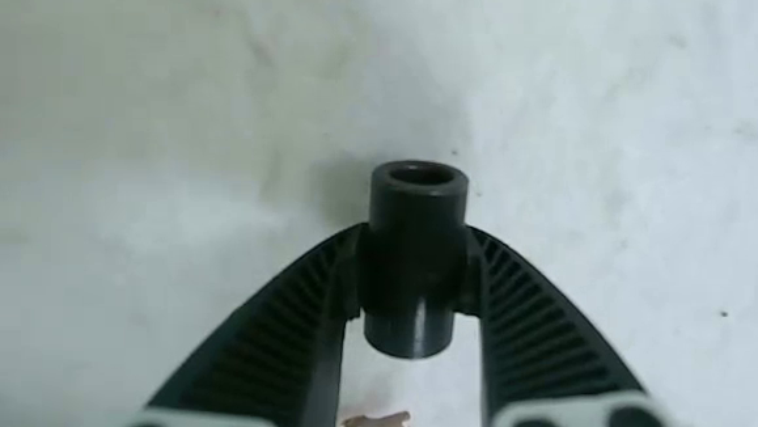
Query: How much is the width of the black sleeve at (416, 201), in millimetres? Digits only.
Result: 21
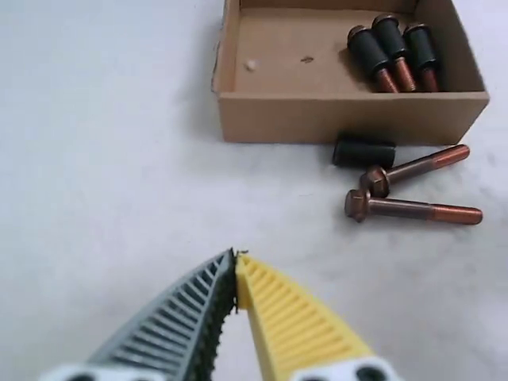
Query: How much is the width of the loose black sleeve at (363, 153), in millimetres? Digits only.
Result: 24
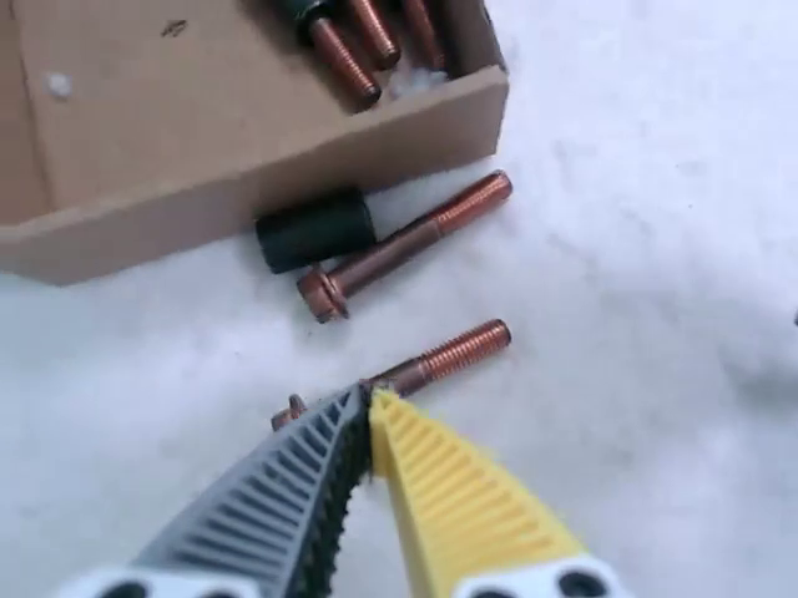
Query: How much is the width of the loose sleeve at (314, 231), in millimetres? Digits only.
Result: 22
